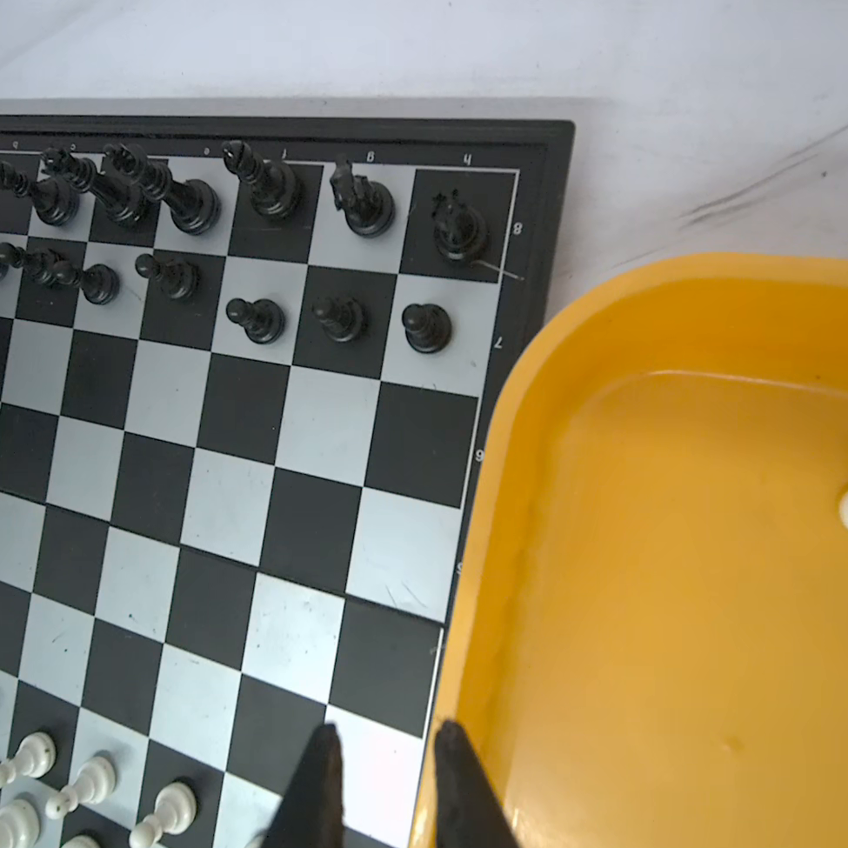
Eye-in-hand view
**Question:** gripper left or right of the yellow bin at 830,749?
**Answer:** left

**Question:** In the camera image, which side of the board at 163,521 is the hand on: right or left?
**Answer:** right

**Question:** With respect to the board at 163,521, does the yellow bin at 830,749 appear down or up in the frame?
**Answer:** down

